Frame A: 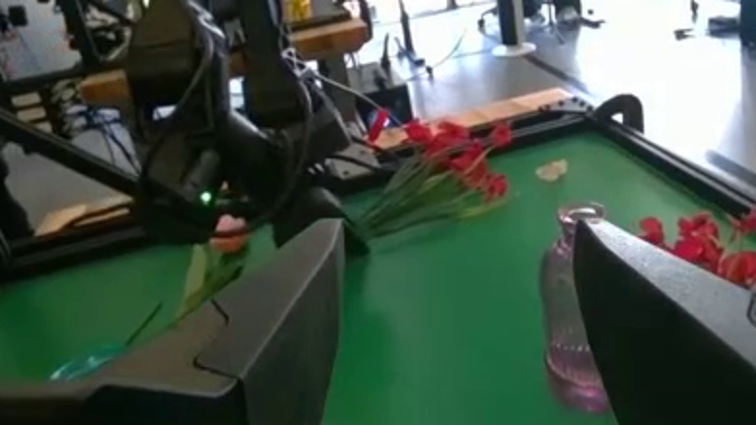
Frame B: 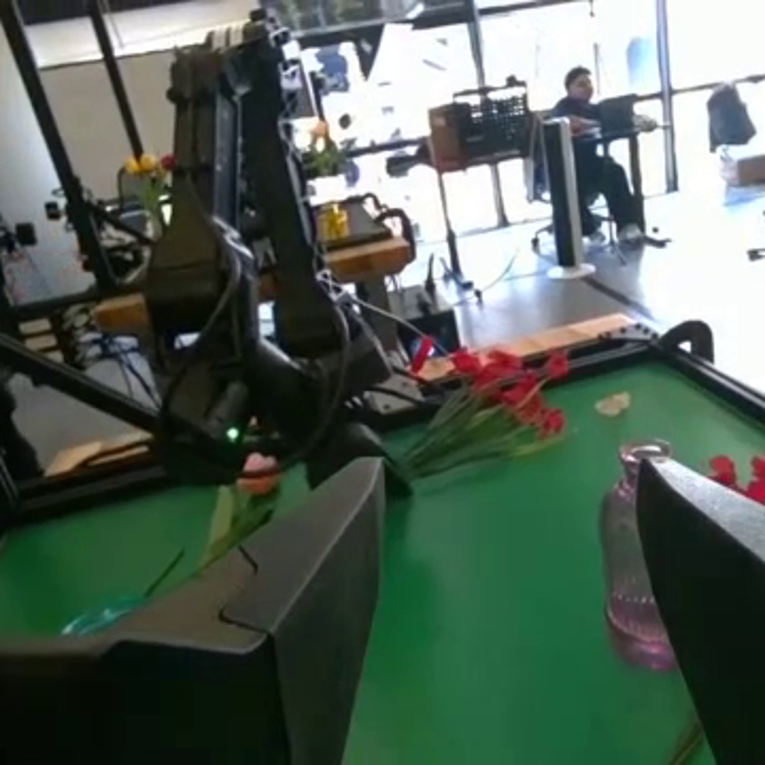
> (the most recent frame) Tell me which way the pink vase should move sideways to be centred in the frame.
left
